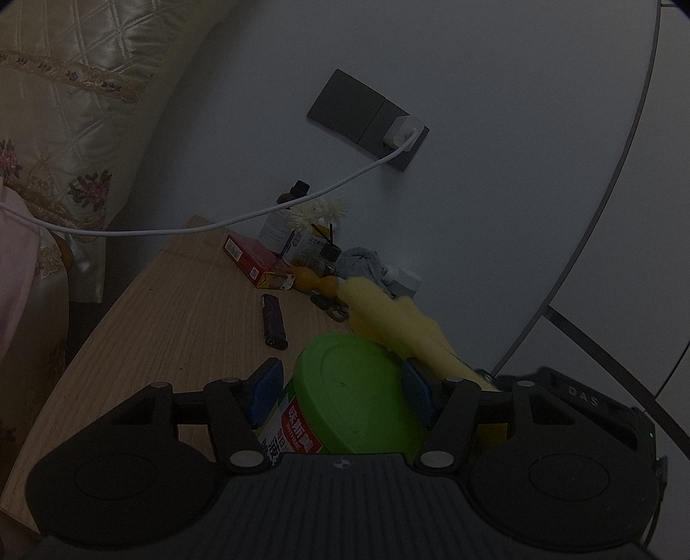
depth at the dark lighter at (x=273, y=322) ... 11.3 inches
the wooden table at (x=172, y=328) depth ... 8.4 inches
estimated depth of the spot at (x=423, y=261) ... 21.8 inches
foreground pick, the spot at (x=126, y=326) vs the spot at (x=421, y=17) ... the spot at (x=126, y=326)
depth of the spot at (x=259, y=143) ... 16.5 inches
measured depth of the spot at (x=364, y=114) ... 16.7 inches
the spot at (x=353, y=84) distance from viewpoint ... 15.7 inches
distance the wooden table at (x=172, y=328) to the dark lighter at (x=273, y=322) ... 3.8 inches
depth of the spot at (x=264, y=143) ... 16.6 inches
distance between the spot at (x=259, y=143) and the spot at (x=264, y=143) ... 0.3 inches
